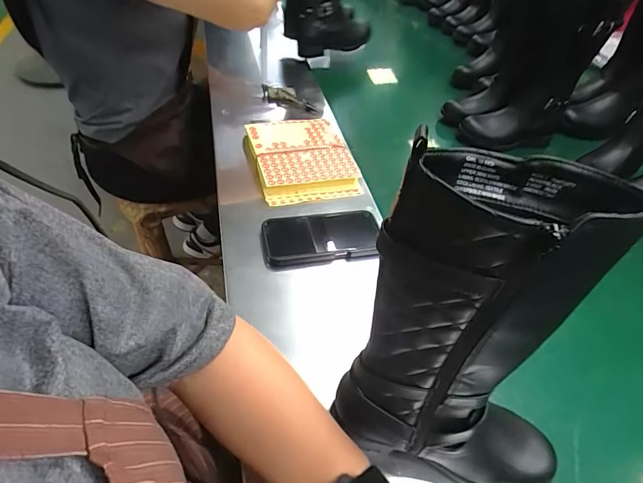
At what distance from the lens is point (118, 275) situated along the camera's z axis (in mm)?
254

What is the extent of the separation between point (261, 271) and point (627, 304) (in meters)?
0.495

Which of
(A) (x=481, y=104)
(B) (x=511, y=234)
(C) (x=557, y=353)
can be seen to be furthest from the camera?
(A) (x=481, y=104)

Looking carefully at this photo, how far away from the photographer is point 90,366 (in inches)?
8.39

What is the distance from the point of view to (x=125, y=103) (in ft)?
2.381

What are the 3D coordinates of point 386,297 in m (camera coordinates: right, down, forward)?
(0.043, 0.037, 0.258)

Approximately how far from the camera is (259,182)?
24.30 inches

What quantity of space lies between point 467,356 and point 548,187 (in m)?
0.120

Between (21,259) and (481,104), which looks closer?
(21,259)

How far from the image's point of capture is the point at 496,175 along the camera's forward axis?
0.759ft

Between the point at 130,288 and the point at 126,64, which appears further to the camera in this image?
the point at 126,64

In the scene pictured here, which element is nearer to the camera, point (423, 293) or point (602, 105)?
point (423, 293)

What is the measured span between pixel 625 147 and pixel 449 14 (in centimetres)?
97.5

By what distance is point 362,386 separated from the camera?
1.054 feet

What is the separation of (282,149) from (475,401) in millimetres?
490

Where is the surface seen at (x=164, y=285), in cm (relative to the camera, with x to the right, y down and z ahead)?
(-10.9, 3.1, 27.0)

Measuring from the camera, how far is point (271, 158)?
637 mm

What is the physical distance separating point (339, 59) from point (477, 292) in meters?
1.013

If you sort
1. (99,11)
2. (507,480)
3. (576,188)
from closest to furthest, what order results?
(576,188) < (507,480) < (99,11)

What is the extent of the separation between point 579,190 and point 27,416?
300 millimetres

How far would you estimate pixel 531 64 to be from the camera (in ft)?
2.543

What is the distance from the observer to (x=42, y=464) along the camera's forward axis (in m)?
0.168

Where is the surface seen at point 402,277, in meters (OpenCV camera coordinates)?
(0.049, 0.022, 0.235)
